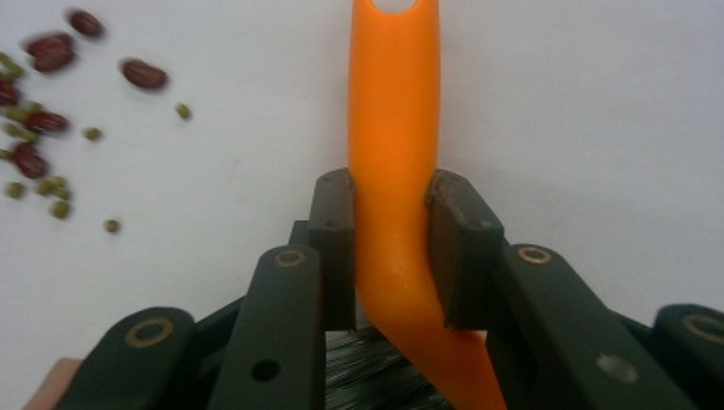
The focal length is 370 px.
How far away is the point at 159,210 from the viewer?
0.122 meters

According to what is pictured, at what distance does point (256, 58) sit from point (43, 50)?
0.081 metres

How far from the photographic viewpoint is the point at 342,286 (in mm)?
75

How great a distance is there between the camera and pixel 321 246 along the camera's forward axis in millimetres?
73

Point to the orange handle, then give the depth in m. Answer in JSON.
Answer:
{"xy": [393, 128], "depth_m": 0.090}

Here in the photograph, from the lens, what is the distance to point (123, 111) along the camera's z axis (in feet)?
0.434

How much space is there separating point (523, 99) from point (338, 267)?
0.300ft

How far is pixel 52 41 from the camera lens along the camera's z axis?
0.139 m

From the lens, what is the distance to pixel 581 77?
0.126 metres

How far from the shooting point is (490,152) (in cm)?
12.0

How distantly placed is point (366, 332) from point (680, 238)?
3.85 inches

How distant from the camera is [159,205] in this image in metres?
0.122

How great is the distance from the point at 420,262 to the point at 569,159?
67mm

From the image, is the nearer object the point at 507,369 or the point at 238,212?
the point at 507,369

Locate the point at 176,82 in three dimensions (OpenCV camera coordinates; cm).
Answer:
(-6.7, -4.4, 13.4)

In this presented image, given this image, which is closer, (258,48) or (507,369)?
(507,369)

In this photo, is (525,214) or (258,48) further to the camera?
(258,48)

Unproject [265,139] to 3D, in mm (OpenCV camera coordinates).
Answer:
(-33, -22, 126)
